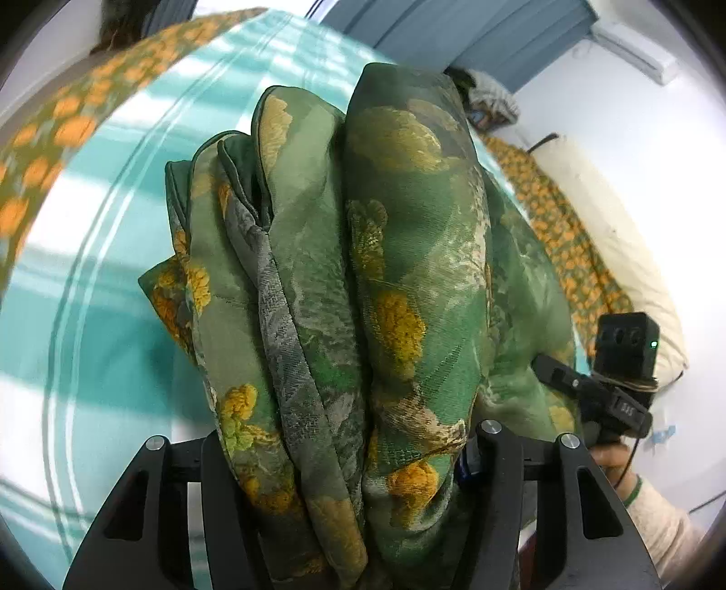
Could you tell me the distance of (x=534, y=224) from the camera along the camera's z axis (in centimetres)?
95.9

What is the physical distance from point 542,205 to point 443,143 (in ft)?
4.30

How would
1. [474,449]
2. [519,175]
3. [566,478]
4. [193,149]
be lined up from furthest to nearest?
1. [519,175]
2. [193,149]
3. [474,449]
4. [566,478]

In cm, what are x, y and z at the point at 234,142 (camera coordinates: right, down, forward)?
(-4.0, -4.9, 7.1)

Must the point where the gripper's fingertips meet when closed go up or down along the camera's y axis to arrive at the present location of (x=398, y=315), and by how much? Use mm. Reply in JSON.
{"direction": "up", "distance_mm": 31}

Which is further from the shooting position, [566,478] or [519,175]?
[519,175]

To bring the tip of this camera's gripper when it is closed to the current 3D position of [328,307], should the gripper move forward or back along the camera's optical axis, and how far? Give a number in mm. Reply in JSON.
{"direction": "back", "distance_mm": 64}

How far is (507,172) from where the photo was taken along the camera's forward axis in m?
1.14

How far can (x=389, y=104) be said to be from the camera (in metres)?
0.07

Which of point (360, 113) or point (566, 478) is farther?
point (360, 113)

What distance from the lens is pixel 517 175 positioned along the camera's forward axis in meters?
1.15

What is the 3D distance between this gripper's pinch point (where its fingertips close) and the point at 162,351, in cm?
12.6

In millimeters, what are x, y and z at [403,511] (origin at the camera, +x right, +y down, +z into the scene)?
(11, 54, 55)

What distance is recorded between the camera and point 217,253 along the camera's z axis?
6.6cm

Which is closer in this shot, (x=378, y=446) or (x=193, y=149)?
(x=378, y=446)

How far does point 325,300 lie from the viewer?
0.217 ft

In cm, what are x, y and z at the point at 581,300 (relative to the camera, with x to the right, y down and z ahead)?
(84.2, 0.5, 82.0)

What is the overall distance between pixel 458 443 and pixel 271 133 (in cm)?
9.5

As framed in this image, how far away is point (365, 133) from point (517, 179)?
140.5 cm

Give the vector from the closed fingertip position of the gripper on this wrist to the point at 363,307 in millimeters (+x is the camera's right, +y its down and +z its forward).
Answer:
(1, -33, -63)

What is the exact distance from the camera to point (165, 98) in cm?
20.7

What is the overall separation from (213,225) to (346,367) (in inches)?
2.06

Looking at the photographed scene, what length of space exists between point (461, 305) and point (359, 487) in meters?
0.05

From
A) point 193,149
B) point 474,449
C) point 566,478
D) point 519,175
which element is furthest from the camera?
point 519,175

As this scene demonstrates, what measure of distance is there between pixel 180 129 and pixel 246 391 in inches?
11.83

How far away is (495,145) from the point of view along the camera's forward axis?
4.261ft

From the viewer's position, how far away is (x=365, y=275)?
0.07 meters
